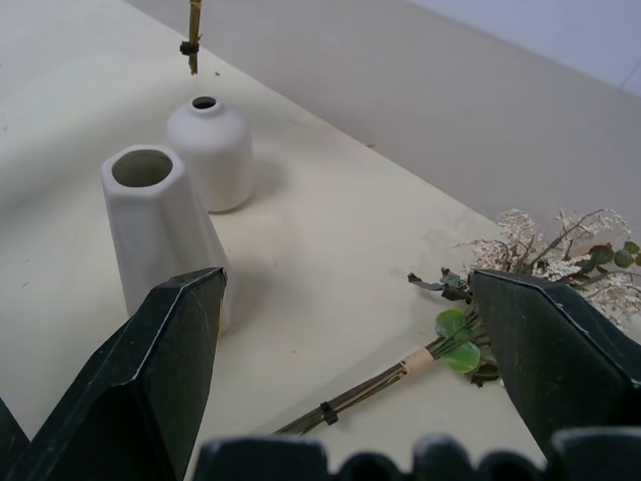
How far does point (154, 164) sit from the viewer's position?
21.3cm

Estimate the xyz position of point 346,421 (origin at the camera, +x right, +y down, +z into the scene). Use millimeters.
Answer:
(18, 121, 268)

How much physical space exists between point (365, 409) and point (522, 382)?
8.35 inches

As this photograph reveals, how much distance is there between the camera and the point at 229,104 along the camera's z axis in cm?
32.5

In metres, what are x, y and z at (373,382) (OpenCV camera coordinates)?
(0.035, 0.093, 0.265)

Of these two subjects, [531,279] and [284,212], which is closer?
[531,279]

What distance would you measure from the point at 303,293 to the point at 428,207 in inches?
6.52

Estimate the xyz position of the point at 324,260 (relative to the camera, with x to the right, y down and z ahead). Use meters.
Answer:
(0.004, 0.017, 0.351)

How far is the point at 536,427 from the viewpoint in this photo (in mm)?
76

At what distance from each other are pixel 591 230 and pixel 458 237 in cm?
11.0

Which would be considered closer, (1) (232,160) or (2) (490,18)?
(1) (232,160)

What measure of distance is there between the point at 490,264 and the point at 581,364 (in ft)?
0.793

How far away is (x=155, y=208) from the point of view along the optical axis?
195 mm

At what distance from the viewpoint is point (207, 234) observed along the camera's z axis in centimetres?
23.6

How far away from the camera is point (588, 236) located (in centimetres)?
30.4

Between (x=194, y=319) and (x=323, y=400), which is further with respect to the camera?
(x=323, y=400)

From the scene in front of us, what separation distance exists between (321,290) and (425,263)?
10.0 cm

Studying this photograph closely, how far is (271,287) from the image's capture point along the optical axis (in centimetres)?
32.8

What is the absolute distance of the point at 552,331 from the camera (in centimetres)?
7.2

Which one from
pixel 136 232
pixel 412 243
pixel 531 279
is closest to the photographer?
pixel 531 279

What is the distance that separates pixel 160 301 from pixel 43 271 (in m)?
0.309

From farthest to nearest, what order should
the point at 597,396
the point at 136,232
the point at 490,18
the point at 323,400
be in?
the point at 490,18
the point at 323,400
the point at 136,232
the point at 597,396

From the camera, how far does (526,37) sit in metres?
0.635
